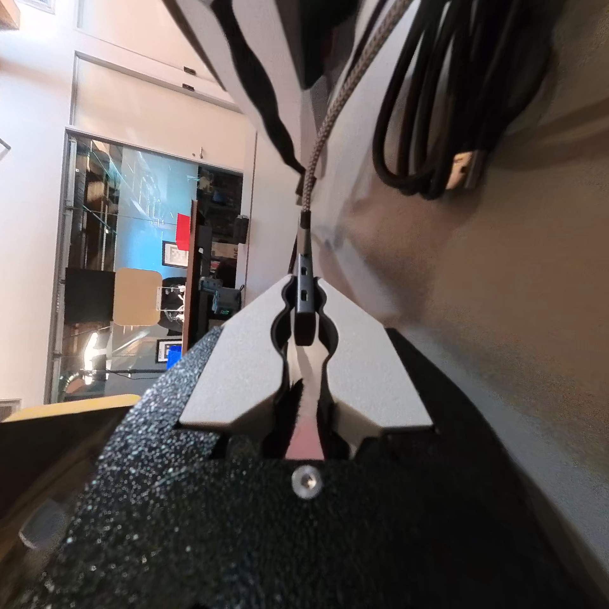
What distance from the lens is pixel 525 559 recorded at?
43 mm

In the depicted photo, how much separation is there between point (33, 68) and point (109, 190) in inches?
57.04

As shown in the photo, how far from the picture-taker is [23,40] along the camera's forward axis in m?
2.938

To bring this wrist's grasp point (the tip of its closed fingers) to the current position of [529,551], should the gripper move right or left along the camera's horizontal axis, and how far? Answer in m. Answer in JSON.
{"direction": "right", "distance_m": 0.039}

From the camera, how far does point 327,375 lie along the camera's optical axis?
7.6 cm

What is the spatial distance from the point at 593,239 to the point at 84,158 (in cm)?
463.4

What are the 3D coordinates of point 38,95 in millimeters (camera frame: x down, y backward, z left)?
(-2449, -2996, 3115)

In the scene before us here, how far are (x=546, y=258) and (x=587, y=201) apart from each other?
0.050 feet

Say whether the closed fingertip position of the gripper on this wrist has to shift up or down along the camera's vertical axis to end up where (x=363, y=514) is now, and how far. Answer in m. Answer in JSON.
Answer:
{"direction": "down", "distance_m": 0.053}

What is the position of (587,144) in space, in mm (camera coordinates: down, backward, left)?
(-41, -65, -72)

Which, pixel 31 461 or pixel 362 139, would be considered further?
pixel 31 461

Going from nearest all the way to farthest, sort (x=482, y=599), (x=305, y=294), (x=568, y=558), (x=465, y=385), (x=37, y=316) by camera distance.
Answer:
(x=482, y=599)
(x=568, y=558)
(x=465, y=385)
(x=305, y=294)
(x=37, y=316)

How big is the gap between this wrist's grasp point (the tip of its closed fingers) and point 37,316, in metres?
4.249

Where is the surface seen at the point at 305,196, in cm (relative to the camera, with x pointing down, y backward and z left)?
(-6.0, -14.2, 0.0)

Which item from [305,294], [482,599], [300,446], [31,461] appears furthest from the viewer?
[31,461]

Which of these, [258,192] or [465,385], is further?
[258,192]

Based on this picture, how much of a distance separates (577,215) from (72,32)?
5327 millimetres

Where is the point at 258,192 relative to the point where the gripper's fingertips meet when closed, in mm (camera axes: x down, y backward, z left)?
(-192, -320, 85)

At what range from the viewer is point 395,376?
76 mm

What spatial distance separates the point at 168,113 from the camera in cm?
355.8

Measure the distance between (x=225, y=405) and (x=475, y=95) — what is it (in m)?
0.118

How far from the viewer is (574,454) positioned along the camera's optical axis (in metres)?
0.063

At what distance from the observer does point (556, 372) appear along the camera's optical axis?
6.7cm

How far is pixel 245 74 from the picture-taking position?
5.15 inches

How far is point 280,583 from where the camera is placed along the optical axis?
38 mm

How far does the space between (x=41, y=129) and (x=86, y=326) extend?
2.392 m

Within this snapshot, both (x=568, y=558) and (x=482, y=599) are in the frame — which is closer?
(x=482, y=599)
